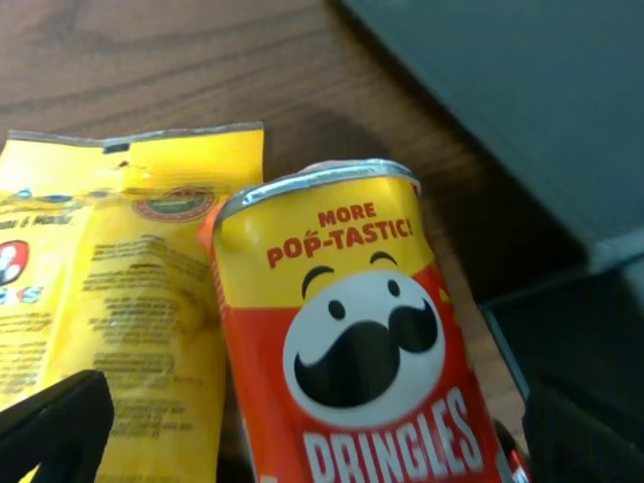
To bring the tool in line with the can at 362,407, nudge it right.
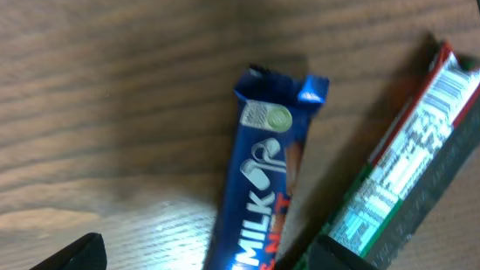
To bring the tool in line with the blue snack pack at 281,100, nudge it right.
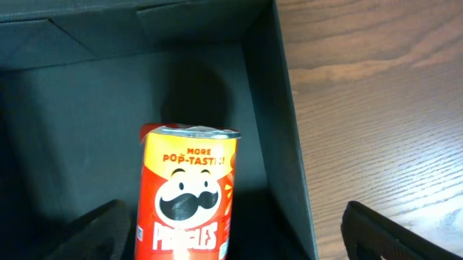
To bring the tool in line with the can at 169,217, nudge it left.
